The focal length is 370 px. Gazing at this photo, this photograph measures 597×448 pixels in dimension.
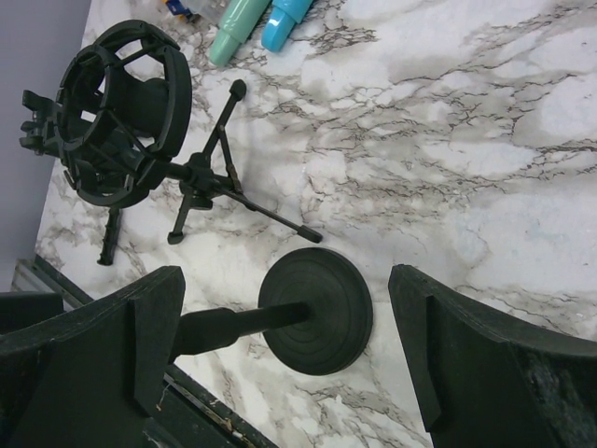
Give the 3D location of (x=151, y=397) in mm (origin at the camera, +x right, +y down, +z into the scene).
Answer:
(-48, 55, 116)

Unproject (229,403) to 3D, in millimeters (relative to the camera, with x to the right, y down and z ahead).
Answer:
(-72, 181, 370)

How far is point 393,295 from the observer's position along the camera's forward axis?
0.15m

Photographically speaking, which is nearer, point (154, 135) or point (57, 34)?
point (154, 135)

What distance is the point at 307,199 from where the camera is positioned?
1.121ft

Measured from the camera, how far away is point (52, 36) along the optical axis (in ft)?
2.01

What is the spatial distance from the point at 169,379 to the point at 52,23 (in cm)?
60.9

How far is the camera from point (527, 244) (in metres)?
0.24

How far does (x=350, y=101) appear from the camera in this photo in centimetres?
32.6

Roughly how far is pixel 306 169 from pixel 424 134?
111 millimetres

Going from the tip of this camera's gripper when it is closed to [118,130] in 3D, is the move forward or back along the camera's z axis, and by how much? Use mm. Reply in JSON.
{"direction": "forward", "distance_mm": 32}

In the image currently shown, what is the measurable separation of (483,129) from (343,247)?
0.14m

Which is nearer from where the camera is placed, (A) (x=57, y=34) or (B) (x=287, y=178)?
(B) (x=287, y=178)

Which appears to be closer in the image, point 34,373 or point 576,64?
point 34,373

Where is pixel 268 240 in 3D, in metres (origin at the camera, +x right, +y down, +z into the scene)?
(-0.032, 0.014, 0.362)

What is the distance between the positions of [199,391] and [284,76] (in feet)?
1.14

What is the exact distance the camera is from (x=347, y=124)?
325mm

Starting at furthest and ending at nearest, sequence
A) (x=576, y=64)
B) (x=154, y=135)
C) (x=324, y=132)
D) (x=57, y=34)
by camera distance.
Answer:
1. (x=57, y=34)
2. (x=324, y=132)
3. (x=576, y=64)
4. (x=154, y=135)

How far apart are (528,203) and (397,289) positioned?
0.536 ft

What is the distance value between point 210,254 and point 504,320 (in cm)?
35.1

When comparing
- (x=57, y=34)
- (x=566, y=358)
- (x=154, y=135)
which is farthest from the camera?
(x=57, y=34)

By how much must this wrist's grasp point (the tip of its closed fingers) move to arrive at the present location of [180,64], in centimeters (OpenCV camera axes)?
(-4.8, -9.1, 1.3)

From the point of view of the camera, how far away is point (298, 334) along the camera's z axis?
31.6 cm

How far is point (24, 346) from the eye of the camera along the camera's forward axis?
0.230ft

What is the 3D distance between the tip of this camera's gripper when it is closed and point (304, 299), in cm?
17.0

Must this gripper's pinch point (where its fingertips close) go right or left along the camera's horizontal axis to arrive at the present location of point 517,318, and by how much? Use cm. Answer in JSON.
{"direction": "right", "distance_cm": 5.9}

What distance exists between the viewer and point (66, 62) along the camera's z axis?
635 millimetres
